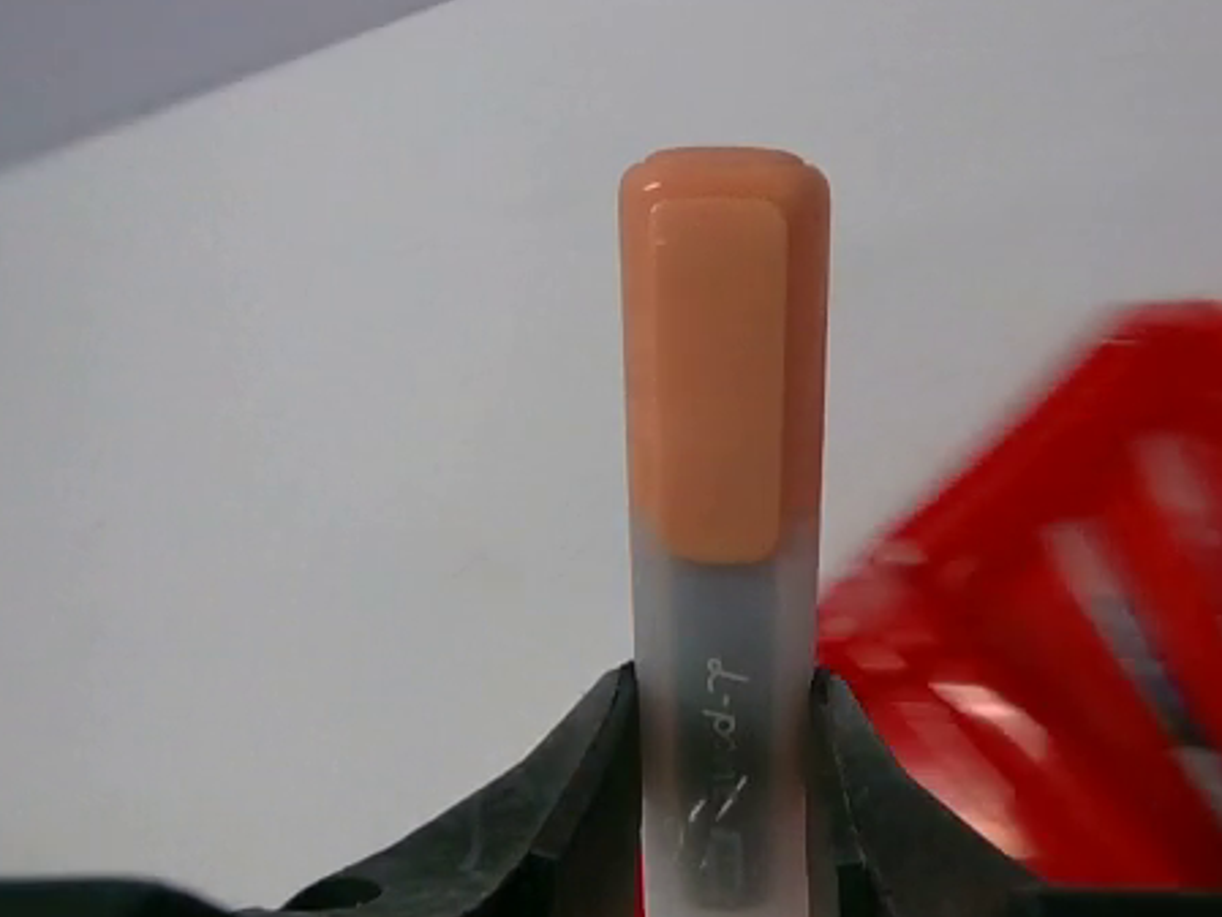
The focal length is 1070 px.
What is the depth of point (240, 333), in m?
0.528
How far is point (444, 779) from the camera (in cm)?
41.2
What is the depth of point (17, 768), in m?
0.503
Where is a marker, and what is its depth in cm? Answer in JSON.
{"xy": [722, 224], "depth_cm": 11.1}
